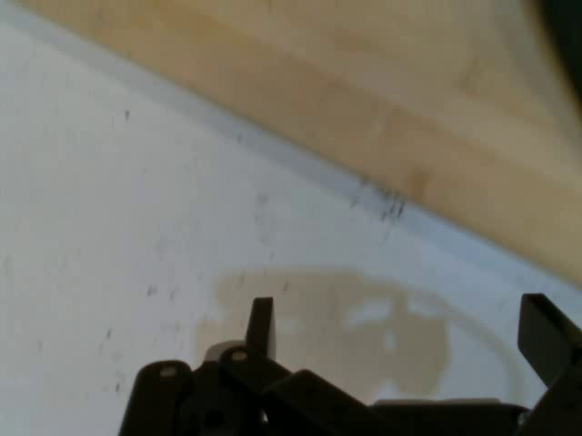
How far into the scene is pixel column 25, row 324, counting from the camera? Reply in plain English. The camera sees pixel column 25, row 324 at a depth of 38.5 cm.
How far into the scene is pixel column 1, row 251, counting from the camera? Reply in plain English. The camera sees pixel column 1, row 251 at a depth of 39.1 cm.
How far into the scene is pixel column 1, row 330, counting from the camera? Reply in plain English. The camera sees pixel column 1, row 330 at a depth of 38.7 cm.
How far into the scene is pixel column 24, row 248, counting from the camera? Reply in plain English. The camera sees pixel column 24, row 248 at a depth of 38.8 cm.
